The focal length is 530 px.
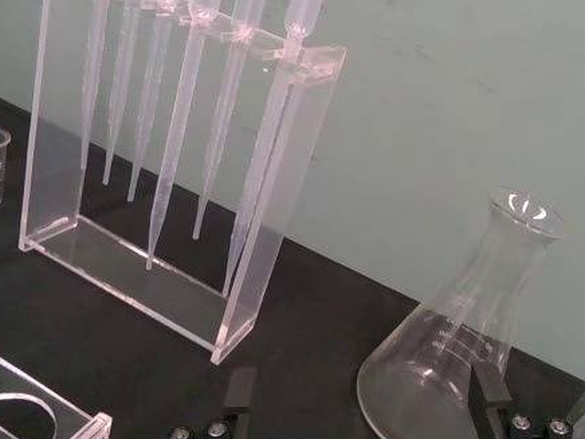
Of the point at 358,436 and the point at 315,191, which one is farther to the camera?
the point at 315,191

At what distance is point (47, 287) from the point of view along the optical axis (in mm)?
332

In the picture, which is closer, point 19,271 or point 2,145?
point 19,271

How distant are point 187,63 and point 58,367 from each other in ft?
0.559

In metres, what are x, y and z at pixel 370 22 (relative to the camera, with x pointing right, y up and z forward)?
(0.095, 0.238, 0.621)

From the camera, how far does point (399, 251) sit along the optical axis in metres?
0.715

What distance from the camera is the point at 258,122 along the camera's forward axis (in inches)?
28.76

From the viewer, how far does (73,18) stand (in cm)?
29.5

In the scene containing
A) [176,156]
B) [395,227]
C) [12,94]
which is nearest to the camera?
[176,156]

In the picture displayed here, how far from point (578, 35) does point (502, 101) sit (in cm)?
10.4

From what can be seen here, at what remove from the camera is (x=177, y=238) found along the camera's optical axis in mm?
413

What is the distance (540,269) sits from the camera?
2.108 ft

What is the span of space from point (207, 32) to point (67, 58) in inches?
4.05

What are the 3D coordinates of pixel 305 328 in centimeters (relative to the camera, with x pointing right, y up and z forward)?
(0.9, -7.4, 36.5)

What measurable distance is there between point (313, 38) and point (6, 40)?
529 millimetres

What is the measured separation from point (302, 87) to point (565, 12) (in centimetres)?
43.9

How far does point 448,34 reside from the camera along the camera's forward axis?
23.24 inches

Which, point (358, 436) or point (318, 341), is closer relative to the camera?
point (358, 436)

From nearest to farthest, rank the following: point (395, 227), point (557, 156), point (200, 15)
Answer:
point (200, 15) → point (557, 156) → point (395, 227)

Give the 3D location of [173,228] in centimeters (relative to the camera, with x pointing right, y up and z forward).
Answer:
(-9.2, -0.7, 42.4)

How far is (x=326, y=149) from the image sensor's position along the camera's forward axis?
0.705 m

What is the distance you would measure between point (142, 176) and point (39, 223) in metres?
0.135

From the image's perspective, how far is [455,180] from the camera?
648mm
